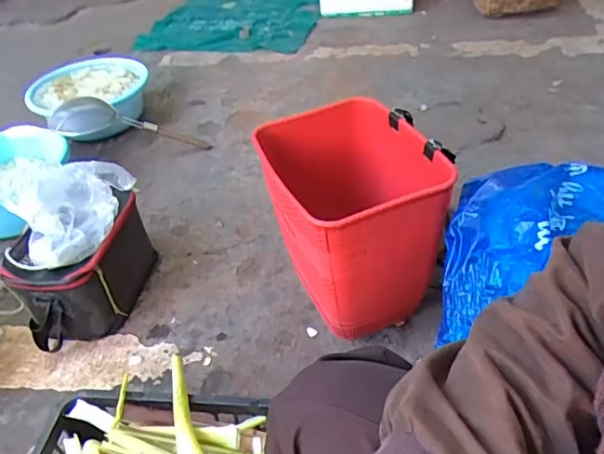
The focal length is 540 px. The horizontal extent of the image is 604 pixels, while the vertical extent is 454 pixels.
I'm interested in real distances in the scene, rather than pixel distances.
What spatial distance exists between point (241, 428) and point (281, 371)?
0.204 meters

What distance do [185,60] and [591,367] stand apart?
2.223 meters

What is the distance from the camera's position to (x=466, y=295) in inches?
30.54

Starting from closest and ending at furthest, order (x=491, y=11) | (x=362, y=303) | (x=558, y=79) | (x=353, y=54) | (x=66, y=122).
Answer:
(x=362, y=303), (x=66, y=122), (x=558, y=79), (x=353, y=54), (x=491, y=11)

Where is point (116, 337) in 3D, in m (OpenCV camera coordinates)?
(-0.390, 0.232, 1.129)

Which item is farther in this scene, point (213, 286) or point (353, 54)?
point (353, 54)

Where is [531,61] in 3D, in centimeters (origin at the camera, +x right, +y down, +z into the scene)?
(85.2, -61.3, 199.4)

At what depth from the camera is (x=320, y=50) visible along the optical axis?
2215mm

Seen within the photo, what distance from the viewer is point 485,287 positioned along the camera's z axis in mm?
765

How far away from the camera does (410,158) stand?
101.5cm

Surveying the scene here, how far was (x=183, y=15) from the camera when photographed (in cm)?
259.6

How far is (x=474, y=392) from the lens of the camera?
11.84 inches

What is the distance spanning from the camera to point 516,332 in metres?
0.321

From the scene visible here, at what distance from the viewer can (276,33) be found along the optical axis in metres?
2.385

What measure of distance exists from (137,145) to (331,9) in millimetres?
1550

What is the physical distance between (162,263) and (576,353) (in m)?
1.102

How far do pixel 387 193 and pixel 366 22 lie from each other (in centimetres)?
170.7

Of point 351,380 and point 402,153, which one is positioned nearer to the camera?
point 351,380

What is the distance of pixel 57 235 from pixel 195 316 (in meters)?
0.321

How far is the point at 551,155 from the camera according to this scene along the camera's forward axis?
161.3 centimetres

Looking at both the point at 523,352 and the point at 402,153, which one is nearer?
the point at 523,352

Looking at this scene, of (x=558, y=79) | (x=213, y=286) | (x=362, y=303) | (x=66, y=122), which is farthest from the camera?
(x=558, y=79)

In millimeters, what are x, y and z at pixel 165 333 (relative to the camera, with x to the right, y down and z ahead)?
(-284, 222, 1120)
